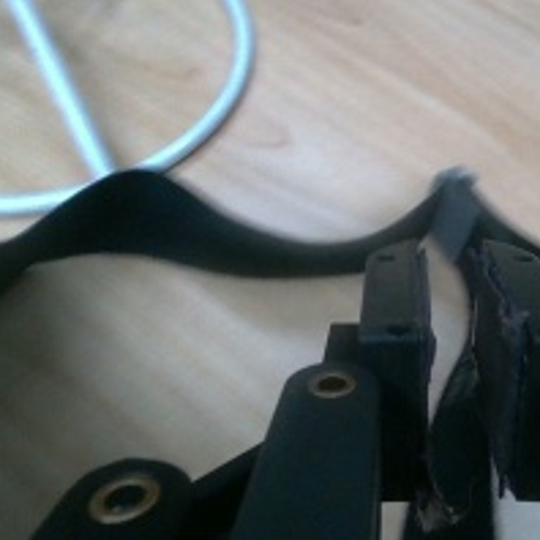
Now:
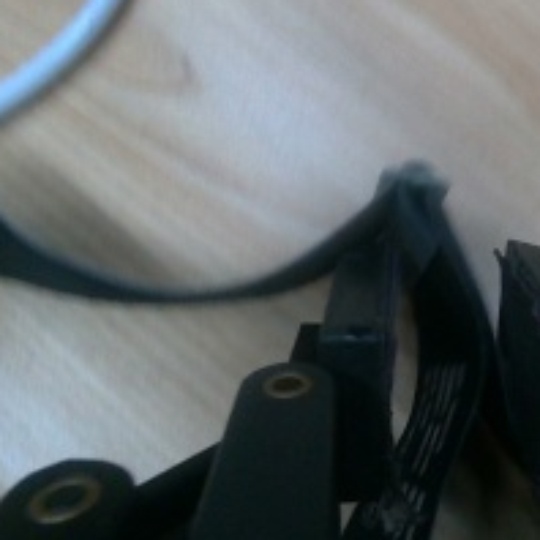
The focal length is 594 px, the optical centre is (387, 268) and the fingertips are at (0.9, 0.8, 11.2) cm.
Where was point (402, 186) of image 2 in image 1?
[450, 181]
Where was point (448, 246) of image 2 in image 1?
[485, 226]
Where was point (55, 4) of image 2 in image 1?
[195, 98]
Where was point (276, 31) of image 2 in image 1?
[340, 110]
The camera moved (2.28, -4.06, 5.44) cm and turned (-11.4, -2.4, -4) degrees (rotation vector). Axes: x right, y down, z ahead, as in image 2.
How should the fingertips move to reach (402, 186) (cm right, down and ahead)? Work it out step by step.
In image 1: (450, 181)
Lens distortion: small
Without the rotation = (450, 181) rotated by (11.4, 2.4, 4) degrees = (490, 60)
Disparity in y = 60 - 186 = -126 px
Pixels from centre = 60 - 268 = -208 px
Depth = (focal length * move down - pixels from centre * move ahead) / disparity = (594 * (-4.06) - (-208) * 5.44) / (-126) = (-2411.64 - (-1131.52)) / (-126) = -1280.12 / (-126) = 10.2 cm
Right of the camera = (x - centre x) * depth / focal length = (402 - 387) * 10.2 / 594 = 0.3 cm
Down from the camera = (y - centre y) * depth / focal length = (186 - 268) * 10.2 / 594 = -1.4 cm
From the fingertips = (right, down, depth) - fingertips = (0.3, -1.4, 10.2) - (0.9, 0.8, 11.2) = (-0.6, -2.2, -1.0) cm
Is that point where the fingertips would close? no
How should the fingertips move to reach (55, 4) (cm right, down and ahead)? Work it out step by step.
In image 1: (195, 98)
Lens distortion: small
Without the rotation = (195, 98) rotated by (11.4, 2.4, 4) degrees = (225, -50)
Disparity in x = 225 - 55 = 170 px
Pixels from centre = 225 - 387 = -162 px
Depth = (focal length * move right - pixels from centre * move ahead) / disparity = (594 * 2.28 - (-162) * 5.44) / 170 = (1354.32 - (-881.28)) / 170 = 2235.6 / 170 = 13.2 cm
Right of the camera = (x - centre x) * depth / focal length = (55 - 387) * 13.2 / 594 = -7.4 cm
Down from the camera = (y - centre y) * depth / focal length = (4 - 268) * 13.2 / 594 = -5.9 cm
From the fingertips = (right, down, depth) - fingertips = (-7.4, -5.9, 13.2) - (0.9, 0.8, 11.2) = (-8.3, -6.7, 2.0) cm
Is that point where the fingertips would close? no
